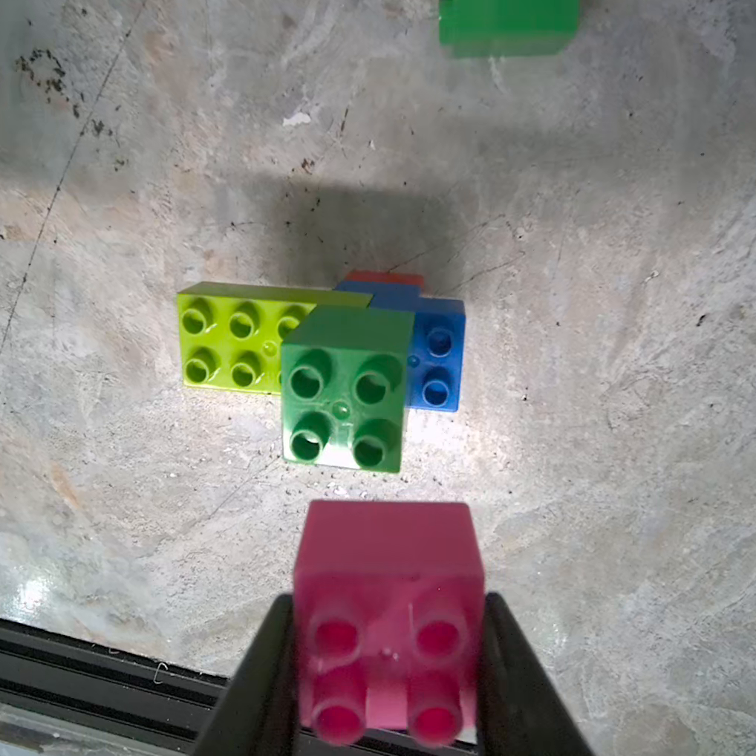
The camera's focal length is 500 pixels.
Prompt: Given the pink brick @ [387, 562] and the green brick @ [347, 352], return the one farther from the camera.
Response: The green brick.

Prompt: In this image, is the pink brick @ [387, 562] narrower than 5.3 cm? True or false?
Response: True.

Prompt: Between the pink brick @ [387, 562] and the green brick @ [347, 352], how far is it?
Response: 5.5 cm.

